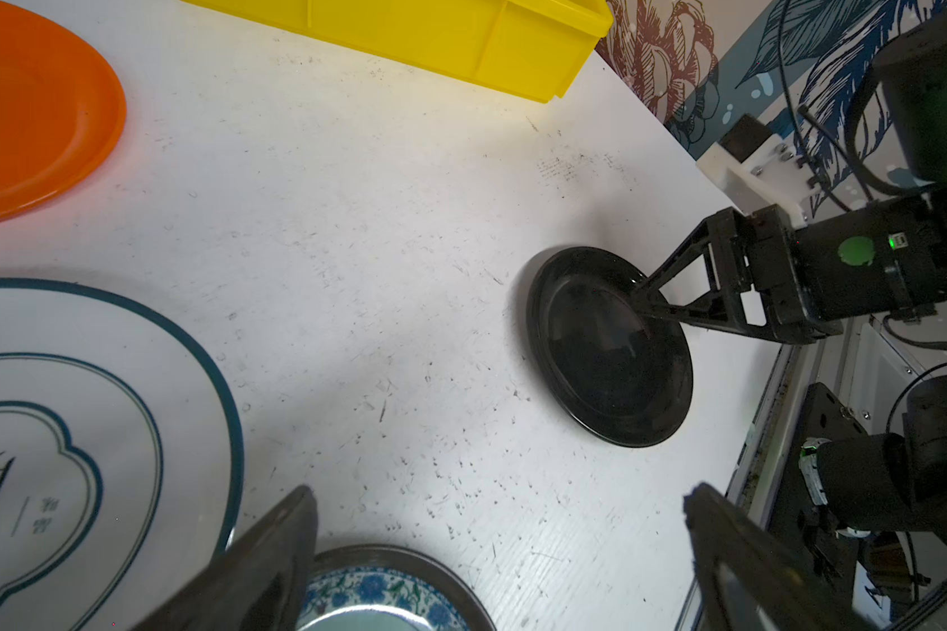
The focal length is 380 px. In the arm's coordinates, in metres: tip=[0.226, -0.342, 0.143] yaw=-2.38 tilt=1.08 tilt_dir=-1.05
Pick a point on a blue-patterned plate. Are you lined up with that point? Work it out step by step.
Blue-patterned plate: pixel (377, 587)
Spot straight below the gripper: (398, 522)
Error right in the picture ~ -0.007 m
Error up in the picture ~ -0.025 m
Picture right, in the arm's axes = (cos(yaw), sin(yaw)) = (cos(-2.38), sin(-2.38)) = (-0.724, -0.690)
Picture up, in the arm's axes = (-sin(yaw), cos(yaw)) = (0.690, -0.724)
Move = error right * picture right + error up * picture up = -0.007 * (-0.724, -0.690) + (-0.025) * (0.690, -0.724) = (-0.012, 0.023) m
Goal = tip + move = (0.226, -0.342) + (-0.012, 0.023) = (0.214, -0.319) m
Length of the move = sqrt((-0.012)**2 + 0.023**2) = 0.026 m
Lined up (within 0.02 m)? 0.026 >= 0.02, so no
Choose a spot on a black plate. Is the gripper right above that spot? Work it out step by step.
Black plate: pixel (613, 358)
Spot straight below the gripper: (398, 522)
Error right in the picture ~ 0.152 m
Error up in the picture ~ 0.108 m
Picture right, in the arm's axes = (cos(yaw), sin(yaw)) = (cos(-2.38), sin(-2.38)) = (-0.724, -0.690)
Picture up, in the arm's axes = (-sin(yaw), cos(yaw)) = (0.690, -0.724)
Move = error right * picture right + error up * picture up = 0.152 * (-0.724, -0.690) + 0.108 * (0.690, -0.724) = (-0.036, -0.183) m
Goal = tip + move = (0.226, -0.342) + (-0.036, -0.183) = (0.190, -0.525) m
Length of the move = sqrt((-0.036)**2 + (-0.183)**2) = 0.187 m
Lined up (within 0.02 m)? 0.187 >= 0.02, so no
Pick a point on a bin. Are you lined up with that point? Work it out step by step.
Bin: pixel (497, 22)
Spot straight below the gripper: (398, 522)
Error right in the picture ~ 0.021 m
Error up in the picture ~ 0.349 m
Picture right, in the arm's axes = (cos(yaw), sin(yaw)) = (cos(-2.38), sin(-2.38)) = (-0.724, -0.690)
Picture up, in the arm's axes = (-sin(yaw), cos(yaw)) = (0.690, -0.724)
Move = error right * picture right + error up * picture up = 0.021 * (-0.724, -0.690) + 0.349 * (0.690, -0.724) = (0.226, -0.267) m
Goal = tip + move = (0.226, -0.342) + (0.226, -0.267) = (0.452, -0.609) m
Length of the move = sqrt(0.226**2 + (-0.267)**2) = 0.350 m
Lined up (within 0.02 m)? 0.350 >= 0.02, so no
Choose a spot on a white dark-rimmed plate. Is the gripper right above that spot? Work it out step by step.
White dark-rimmed plate: pixel (105, 456)
Spot straight below the gripper: (398, 522)
Error right in the picture ~ -0.128 m
Error up in the picture ~ 0.021 m
Picture right, in the arm's axes = (cos(yaw), sin(yaw)) = (cos(-2.38), sin(-2.38)) = (-0.724, -0.690)
Picture up, in the arm's axes = (-sin(yaw), cos(yaw)) = (0.690, -0.724)
Move = error right * picture right + error up * picture up = -0.128 * (-0.724, -0.690) + 0.021 * (0.690, -0.724) = (0.107, 0.073) m
Goal = tip + move = (0.226, -0.342) + (0.107, 0.073) = (0.333, -0.269) m
Length of the move = sqrt(0.107**2 + 0.073**2) = 0.130 m
Lined up (within 0.02 m)? 0.130 >= 0.02, so no
